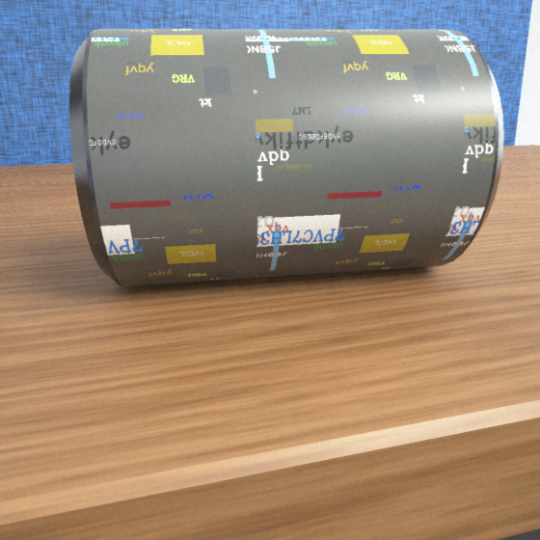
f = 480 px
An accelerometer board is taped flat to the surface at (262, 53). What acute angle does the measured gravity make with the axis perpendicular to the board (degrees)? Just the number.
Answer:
42
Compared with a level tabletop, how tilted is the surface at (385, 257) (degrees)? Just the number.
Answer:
42
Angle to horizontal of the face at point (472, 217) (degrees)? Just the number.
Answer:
67
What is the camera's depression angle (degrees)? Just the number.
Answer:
17
